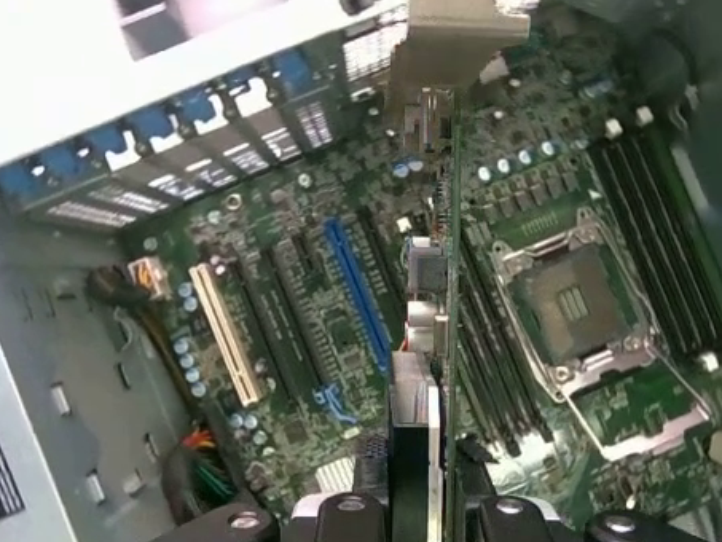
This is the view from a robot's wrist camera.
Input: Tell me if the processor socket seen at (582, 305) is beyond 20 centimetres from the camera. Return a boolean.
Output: true
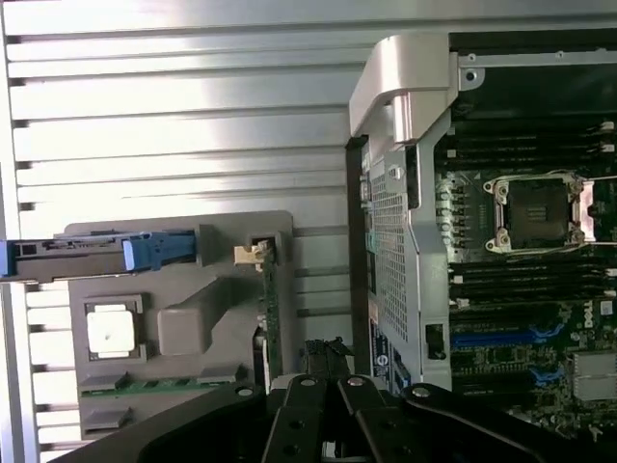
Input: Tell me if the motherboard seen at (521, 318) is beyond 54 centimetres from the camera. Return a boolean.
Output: false
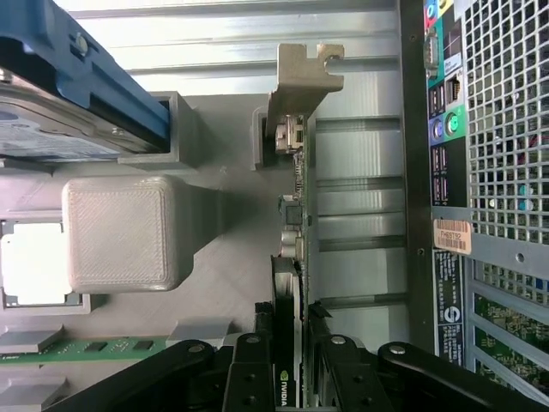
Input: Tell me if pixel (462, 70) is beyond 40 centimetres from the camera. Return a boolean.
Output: false
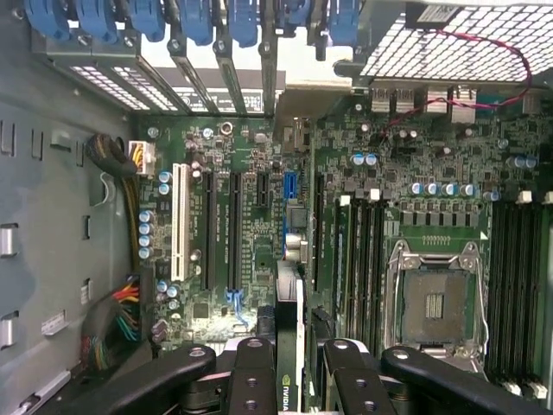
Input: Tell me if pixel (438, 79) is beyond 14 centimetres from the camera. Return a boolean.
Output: true
